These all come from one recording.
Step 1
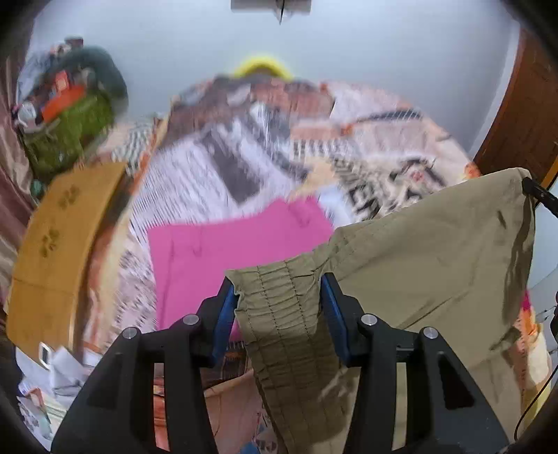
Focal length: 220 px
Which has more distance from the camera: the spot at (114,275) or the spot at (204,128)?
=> The spot at (204,128).
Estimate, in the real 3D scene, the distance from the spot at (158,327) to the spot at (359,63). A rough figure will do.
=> 145 cm.
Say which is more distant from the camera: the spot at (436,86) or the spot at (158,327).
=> The spot at (436,86).
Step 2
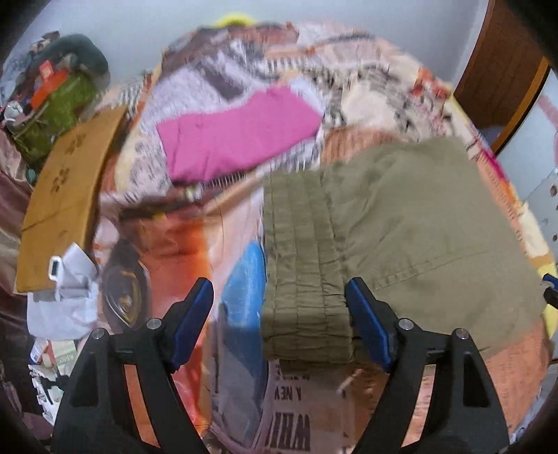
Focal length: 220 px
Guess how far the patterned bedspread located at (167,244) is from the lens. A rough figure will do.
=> 21 cm.
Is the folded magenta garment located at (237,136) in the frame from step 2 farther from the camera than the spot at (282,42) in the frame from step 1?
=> No.
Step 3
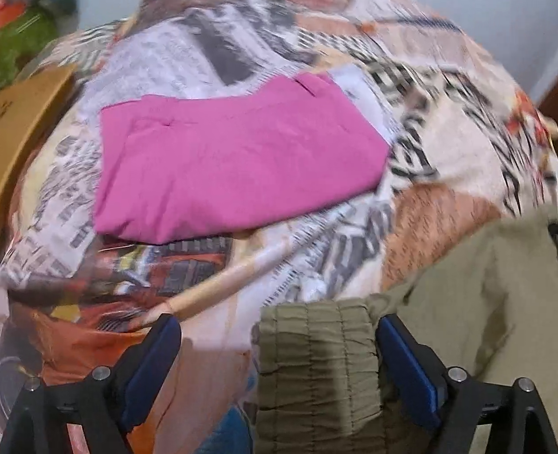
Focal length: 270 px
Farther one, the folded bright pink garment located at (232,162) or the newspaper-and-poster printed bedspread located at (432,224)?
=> The folded bright pink garment.
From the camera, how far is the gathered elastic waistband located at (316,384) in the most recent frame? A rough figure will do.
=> 9 cm.
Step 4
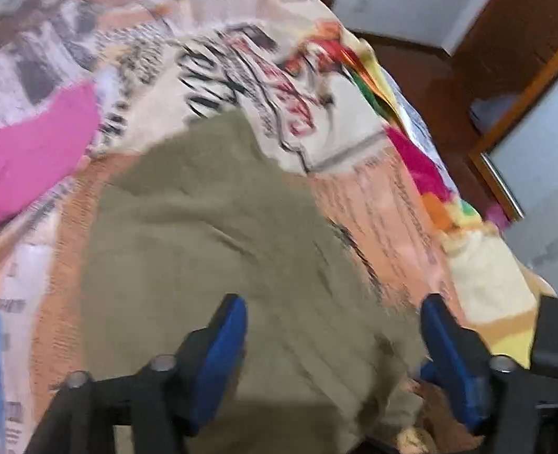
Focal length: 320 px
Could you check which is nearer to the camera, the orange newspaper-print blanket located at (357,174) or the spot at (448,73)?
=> The orange newspaper-print blanket located at (357,174).
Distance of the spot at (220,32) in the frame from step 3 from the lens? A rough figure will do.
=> 32 cm.
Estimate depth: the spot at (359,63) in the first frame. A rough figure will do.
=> 95 cm.
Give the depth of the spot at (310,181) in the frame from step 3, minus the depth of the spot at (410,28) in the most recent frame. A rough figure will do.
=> -149 cm.
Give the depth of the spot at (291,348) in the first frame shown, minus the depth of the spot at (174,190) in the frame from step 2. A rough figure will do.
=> -15 cm.
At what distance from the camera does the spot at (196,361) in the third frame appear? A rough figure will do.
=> 15 cm.
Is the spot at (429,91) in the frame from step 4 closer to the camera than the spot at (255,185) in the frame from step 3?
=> No.
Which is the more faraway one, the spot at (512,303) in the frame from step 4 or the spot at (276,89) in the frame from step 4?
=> The spot at (276,89) in the frame from step 4.
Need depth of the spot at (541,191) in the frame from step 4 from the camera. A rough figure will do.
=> 98 cm.
